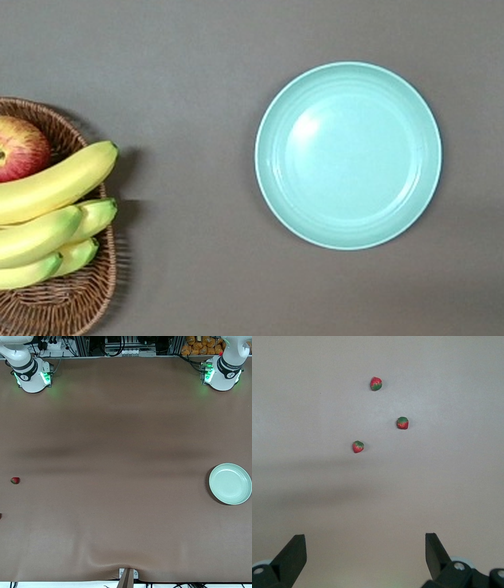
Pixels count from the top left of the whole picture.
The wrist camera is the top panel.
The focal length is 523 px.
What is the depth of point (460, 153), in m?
0.572
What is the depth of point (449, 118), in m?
0.566
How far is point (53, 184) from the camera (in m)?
0.516
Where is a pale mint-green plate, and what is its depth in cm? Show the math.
Pixel: (348, 156)
Edges: (254, 156), (442, 156)
Apparent size = 442 - 254 = 188 px
True size ≈ 20.0 cm
Distance from the camera = focal length * true size / apparent size = 523 * 20.0 / 188 = 55.6 cm
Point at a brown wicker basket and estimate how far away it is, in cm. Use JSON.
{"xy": [32, 305], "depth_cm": 61.4}
